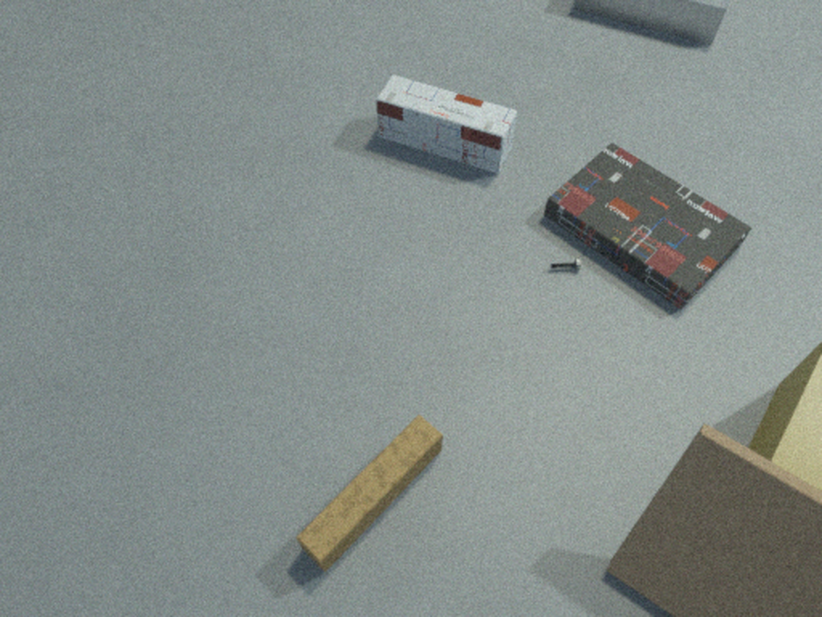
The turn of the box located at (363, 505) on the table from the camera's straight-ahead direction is 44°.
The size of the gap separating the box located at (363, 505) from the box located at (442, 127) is 0.187 meters.
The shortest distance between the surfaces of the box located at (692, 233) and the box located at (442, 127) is 0.043 meters.
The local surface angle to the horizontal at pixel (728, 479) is 54°.
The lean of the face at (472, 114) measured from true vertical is 90°.
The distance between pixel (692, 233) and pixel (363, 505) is 0.249 meters.
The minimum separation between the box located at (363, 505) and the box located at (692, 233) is 0.159 meters.
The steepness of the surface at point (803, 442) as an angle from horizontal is 0°.
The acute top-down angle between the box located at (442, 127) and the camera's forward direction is 66°.
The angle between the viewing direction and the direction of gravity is 32°.
